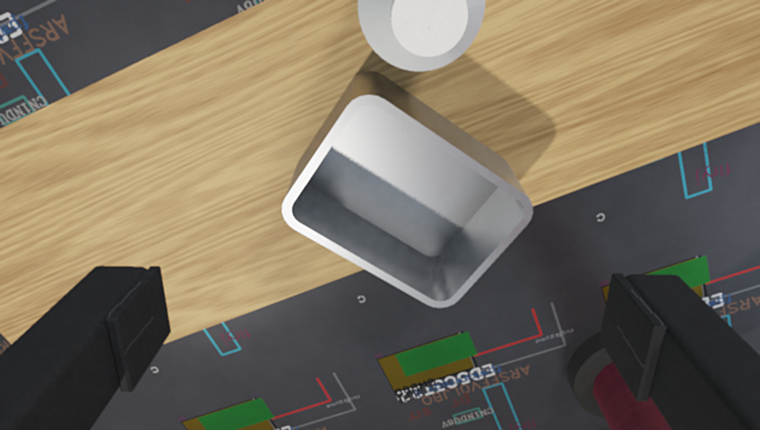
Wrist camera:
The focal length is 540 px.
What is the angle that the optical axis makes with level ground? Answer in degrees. 63
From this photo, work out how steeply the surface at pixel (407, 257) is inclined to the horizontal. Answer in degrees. 90
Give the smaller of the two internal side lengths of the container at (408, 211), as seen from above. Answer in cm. 8.7
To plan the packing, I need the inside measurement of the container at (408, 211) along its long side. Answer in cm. 12.2
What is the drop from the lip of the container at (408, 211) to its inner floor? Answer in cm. 5.7
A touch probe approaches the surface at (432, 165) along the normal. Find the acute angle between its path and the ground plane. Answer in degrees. 90
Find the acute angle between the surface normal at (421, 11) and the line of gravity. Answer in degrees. 0
